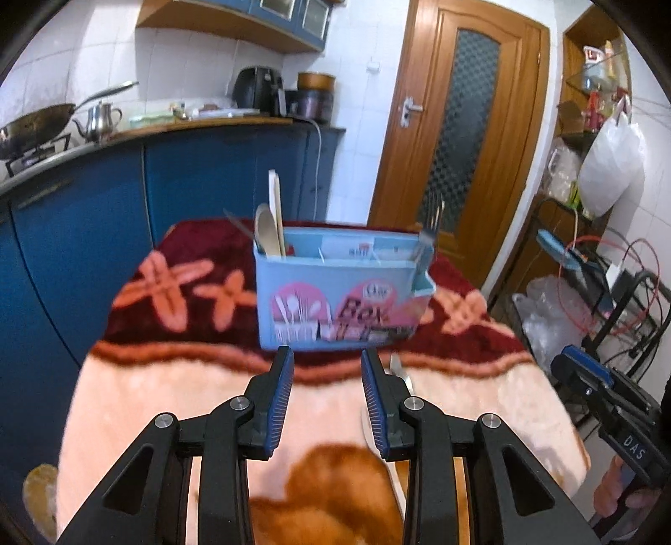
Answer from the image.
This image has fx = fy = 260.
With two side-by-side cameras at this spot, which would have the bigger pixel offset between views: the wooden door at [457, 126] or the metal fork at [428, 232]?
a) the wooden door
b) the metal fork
b) the metal fork
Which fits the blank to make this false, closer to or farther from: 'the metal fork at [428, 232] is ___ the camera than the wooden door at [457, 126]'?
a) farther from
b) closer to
a) farther from
